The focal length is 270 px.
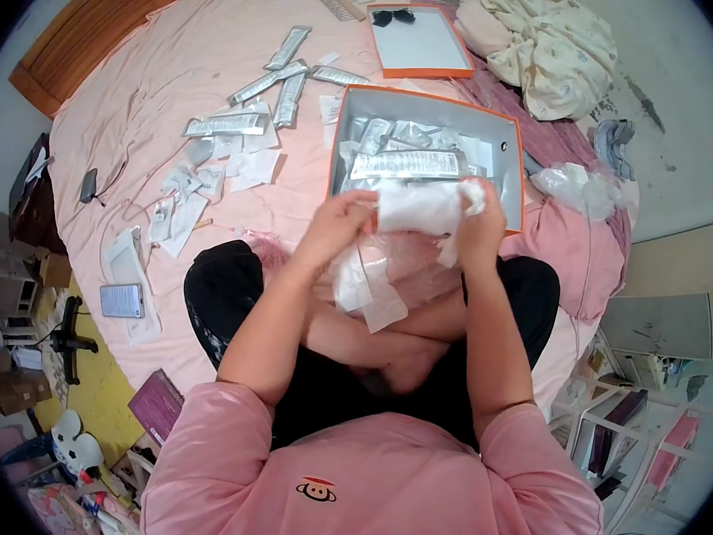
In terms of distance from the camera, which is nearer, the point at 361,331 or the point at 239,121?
the point at 361,331

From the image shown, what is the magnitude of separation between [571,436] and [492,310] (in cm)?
50.3

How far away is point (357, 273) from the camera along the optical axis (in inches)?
18.55

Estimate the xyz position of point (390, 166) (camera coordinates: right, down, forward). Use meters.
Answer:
(0.056, -0.165, 0.426)

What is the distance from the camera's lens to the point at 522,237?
1.491ft

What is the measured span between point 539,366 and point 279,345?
1.695 feet

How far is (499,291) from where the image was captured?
28.6cm

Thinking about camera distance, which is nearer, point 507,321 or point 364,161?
point 507,321

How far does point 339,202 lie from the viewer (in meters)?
0.31

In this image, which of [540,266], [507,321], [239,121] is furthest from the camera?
[239,121]

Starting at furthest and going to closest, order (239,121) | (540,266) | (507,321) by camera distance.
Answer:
1. (239,121)
2. (540,266)
3. (507,321)

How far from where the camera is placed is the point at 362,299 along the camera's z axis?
18.17 inches

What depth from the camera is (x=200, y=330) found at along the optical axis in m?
0.34

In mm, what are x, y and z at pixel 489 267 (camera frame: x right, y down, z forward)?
(149, 1, 283)

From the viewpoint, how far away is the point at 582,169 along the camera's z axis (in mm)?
420

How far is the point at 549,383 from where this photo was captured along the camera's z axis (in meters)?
0.45

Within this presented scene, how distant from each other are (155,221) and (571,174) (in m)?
0.88

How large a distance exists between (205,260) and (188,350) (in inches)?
9.23

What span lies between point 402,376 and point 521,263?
0.869ft

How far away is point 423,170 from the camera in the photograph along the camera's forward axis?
1.398 feet

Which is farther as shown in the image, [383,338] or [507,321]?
[383,338]

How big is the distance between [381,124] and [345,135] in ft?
0.25

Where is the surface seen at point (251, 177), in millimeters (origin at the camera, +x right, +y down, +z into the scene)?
(-205, -174, 485)
